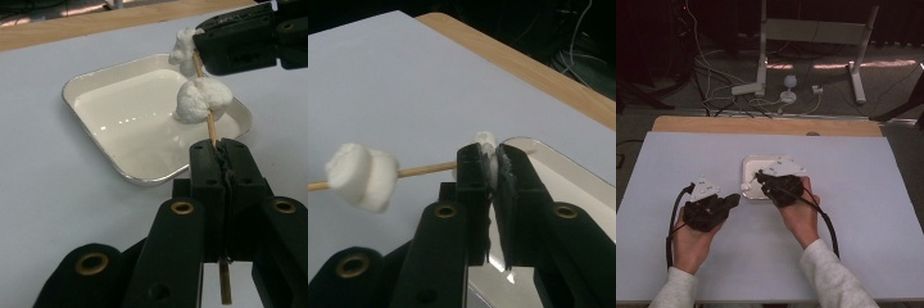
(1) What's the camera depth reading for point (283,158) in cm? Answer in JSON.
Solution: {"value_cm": 26.6}
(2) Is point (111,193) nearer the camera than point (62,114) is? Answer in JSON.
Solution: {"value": true}
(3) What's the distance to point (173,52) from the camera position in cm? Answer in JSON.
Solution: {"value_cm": 15.0}
